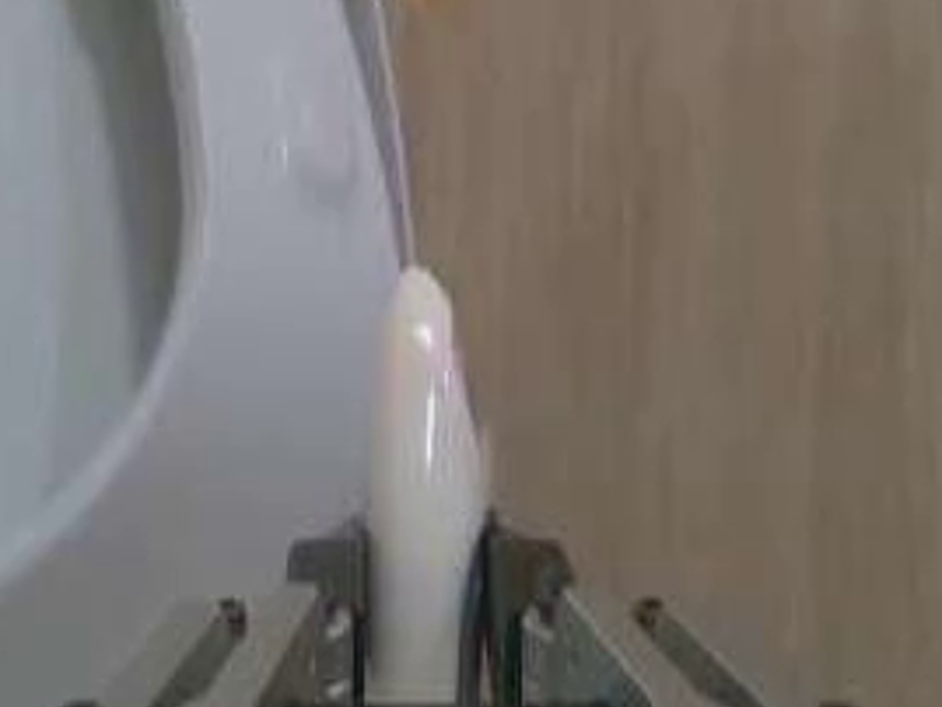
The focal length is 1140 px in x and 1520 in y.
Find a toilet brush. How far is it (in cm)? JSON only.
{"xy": [421, 470], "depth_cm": 20.3}
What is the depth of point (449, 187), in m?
0.824
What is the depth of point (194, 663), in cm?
14.9
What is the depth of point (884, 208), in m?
0.585
